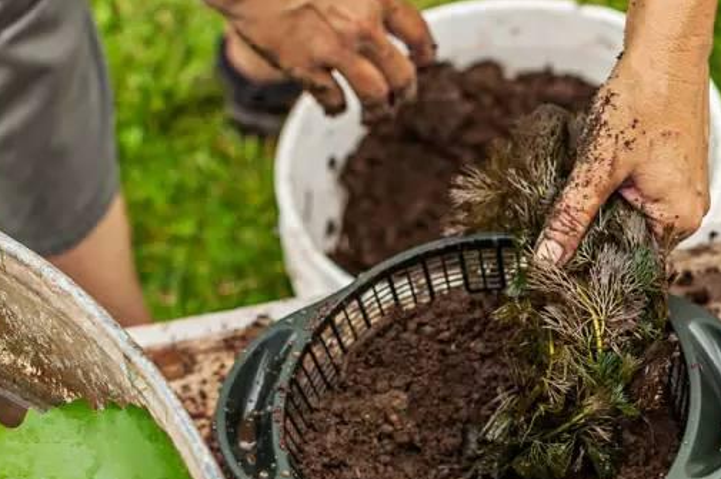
How far into the scene is the shoe, counting from the camera? Tell me briefly.
Answer:
Depth: 1.65 m.
